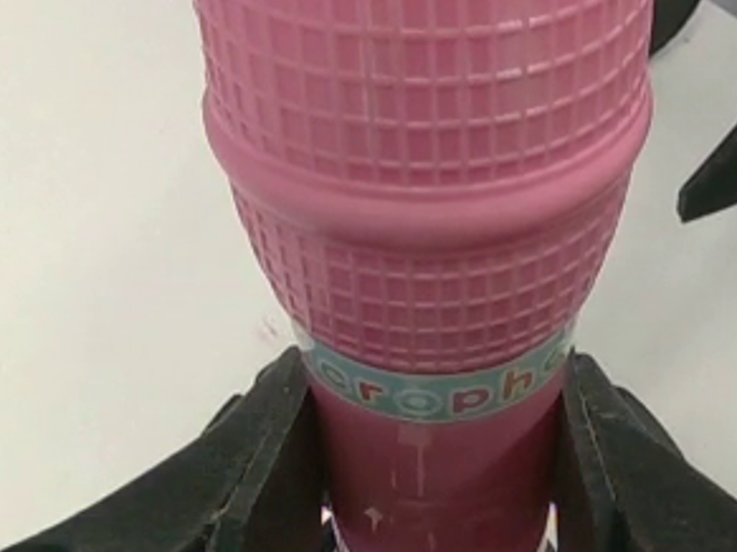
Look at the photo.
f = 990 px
### Measure how much further back the point at (393,451) is relative to the point at (249,120). Round it.
Approximately 3 cm.

### Measure how much further back the point at (105,13) is relative to the point at (555,24). Round it.
Approximately 53 cm.

### Please determine whether the point at (277,381) is closer to the camera than the point at (538,330). (yes/no)
No.

### So how far away from us is the point at (588,500) in this picture? Round it.
Approximately 9 cm.

### Give the 3D distance separating the point at (277,381) and the point at (393,451). Round it.
Approximately 2 cm.

